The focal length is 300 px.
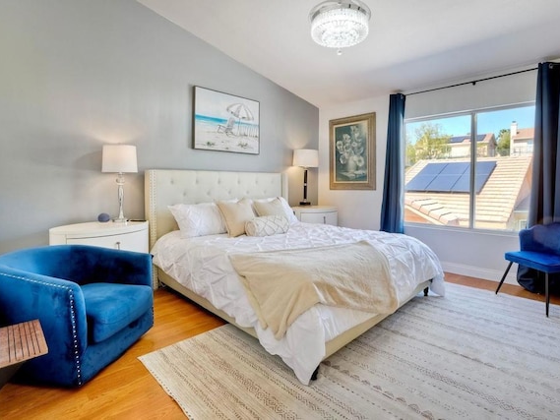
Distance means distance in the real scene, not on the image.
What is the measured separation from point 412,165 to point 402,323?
2645mm

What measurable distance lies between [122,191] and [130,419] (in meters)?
2.30

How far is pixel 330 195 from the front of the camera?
5280mm

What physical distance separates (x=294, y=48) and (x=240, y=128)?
124cm

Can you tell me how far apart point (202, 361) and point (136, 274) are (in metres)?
0.83

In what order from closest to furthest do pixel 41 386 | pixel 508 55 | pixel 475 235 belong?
pixel 41 386 < pixel 508 55 < pixel 475 235

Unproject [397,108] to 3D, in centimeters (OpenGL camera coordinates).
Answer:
(166, 143, -424)

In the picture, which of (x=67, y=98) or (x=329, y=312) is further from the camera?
(x=67, y=98)

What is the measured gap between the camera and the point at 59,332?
171cm

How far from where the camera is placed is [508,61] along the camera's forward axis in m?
3.29

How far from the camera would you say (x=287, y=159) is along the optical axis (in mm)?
4983

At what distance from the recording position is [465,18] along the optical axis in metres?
2.75

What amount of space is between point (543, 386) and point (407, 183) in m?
3.11

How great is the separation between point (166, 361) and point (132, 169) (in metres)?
1.84

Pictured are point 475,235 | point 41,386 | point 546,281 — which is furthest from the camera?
point 475,235

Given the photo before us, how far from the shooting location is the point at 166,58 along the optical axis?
3.56m

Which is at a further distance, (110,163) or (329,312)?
(110,163)

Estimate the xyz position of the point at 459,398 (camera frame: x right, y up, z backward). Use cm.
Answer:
(98, -103, -163)

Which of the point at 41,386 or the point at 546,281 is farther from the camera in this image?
the point at 546,281

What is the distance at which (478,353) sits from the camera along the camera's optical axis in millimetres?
2056

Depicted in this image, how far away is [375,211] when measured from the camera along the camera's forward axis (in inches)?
183

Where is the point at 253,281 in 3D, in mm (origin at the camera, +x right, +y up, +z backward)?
(-174, -479, -2035)

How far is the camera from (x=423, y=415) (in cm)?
152
